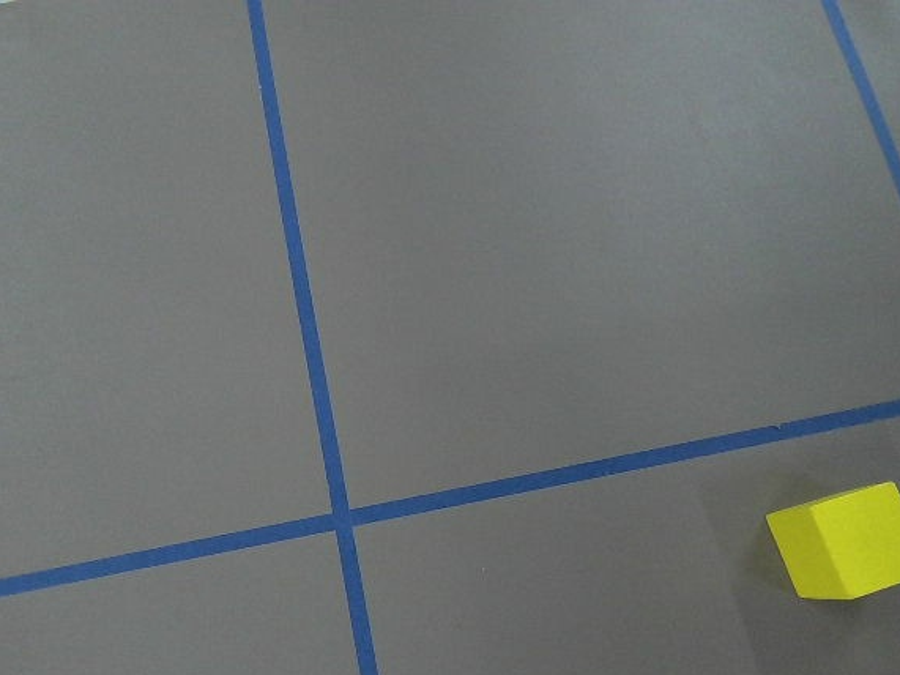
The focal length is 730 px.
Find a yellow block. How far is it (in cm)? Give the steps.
Pixel: (839, 543)
Opposite edges: (831, 497), (859, 594)
Apparent span = sqrt((859 - 831)**2 + (594 - 497)**2) = 101 px
True span ~ 5.0 cm
Depth = focal length * true span / apparent span = 730 * 5.0 / 101 = 36.1 cm
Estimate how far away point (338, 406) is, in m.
0.45
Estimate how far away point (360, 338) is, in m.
0.46
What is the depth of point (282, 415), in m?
0.45
